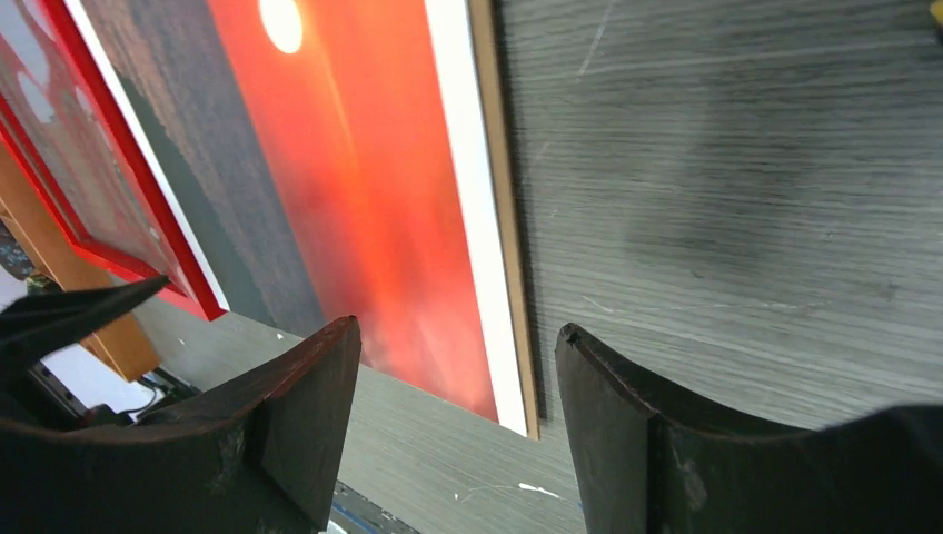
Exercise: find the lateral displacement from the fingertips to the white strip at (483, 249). 1.0cm to the right.
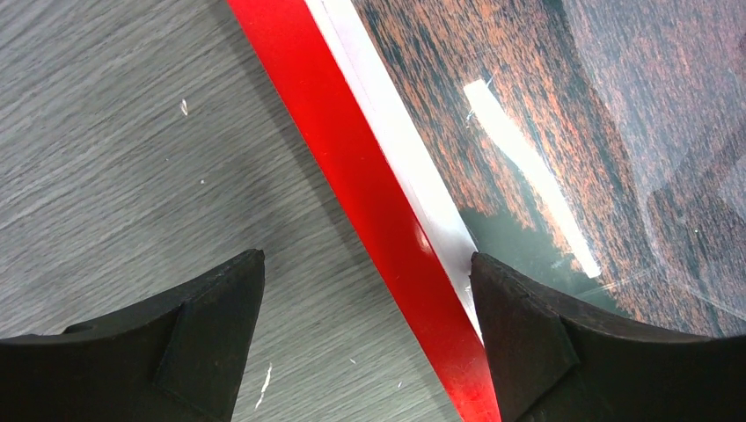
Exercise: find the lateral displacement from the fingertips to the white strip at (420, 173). 2.1cm to the right.
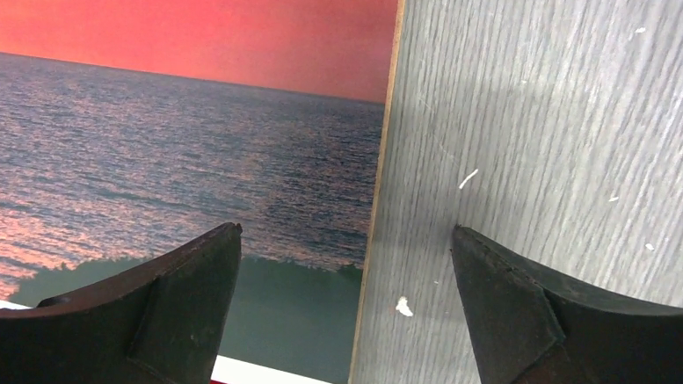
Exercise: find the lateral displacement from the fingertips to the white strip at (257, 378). 4.5cm to the left.
